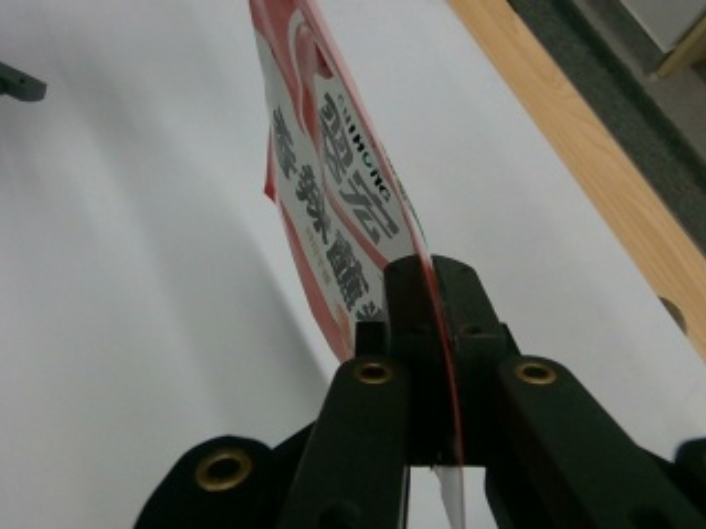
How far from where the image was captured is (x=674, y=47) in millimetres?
1266

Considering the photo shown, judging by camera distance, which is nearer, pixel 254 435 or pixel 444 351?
pixel 444 351

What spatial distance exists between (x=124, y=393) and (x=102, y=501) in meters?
0.065

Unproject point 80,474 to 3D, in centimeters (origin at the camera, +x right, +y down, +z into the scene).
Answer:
(-16.8, 13.1, 30.7)

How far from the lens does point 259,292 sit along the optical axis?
14.20 inches

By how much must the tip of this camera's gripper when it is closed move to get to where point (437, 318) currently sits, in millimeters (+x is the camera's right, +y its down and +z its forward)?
(-1, 3, -26)

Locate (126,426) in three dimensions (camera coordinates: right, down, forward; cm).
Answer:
(-14.6, 10.5, 32.0)

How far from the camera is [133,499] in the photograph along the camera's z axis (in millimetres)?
304

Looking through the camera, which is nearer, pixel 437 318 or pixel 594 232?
pixel 437 318

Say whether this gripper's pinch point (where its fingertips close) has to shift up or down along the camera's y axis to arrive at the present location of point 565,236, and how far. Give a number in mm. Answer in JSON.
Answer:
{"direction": "up", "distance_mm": 30}

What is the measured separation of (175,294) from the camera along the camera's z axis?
0.355 metres

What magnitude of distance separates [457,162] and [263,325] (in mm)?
219

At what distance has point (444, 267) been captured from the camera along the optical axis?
0.370ft

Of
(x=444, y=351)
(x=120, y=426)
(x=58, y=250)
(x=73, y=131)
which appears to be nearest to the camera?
(x=444, y=351)

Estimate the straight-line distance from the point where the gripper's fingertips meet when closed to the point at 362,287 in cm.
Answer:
5.2

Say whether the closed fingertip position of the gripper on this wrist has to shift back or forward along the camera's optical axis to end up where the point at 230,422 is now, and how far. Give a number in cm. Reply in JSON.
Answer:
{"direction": "forward", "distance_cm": 21.4}

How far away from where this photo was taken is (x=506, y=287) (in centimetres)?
38.0

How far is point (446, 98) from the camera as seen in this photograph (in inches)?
17.61

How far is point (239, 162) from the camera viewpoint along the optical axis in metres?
0.401

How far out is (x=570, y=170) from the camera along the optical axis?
1.480 feet

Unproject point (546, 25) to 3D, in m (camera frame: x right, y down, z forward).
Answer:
(0.572, -0.709, 1.377)

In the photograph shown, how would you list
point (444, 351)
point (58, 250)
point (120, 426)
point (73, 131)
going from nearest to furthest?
point (444, 351), point (120, 426), point (58, 250), point (73, 131)

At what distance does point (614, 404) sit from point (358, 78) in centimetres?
35.4

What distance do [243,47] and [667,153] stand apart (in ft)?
4.063

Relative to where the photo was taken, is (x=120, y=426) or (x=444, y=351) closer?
(x=444, y=351)

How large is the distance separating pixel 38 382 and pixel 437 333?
1.098 ft

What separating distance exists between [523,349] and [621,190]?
0.208 m
